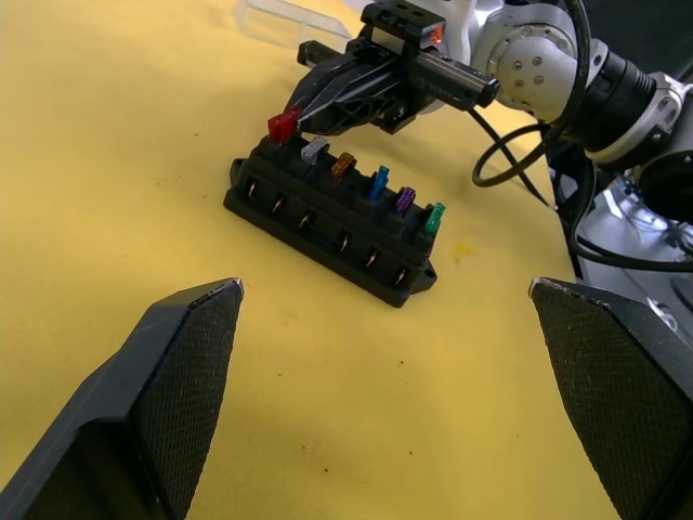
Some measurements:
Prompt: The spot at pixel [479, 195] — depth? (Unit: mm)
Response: 311

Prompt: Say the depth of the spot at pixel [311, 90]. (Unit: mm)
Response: 202

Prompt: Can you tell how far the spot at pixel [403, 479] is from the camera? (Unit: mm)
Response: 144

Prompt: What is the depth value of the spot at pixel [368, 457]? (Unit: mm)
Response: 144

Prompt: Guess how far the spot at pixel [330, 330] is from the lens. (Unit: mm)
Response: 178

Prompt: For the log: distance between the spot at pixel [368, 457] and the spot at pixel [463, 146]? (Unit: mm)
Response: 289

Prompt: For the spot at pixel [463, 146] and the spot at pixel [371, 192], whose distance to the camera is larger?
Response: spot at pixel [463, 146]

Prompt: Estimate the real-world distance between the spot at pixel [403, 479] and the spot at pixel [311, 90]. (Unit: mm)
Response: 169

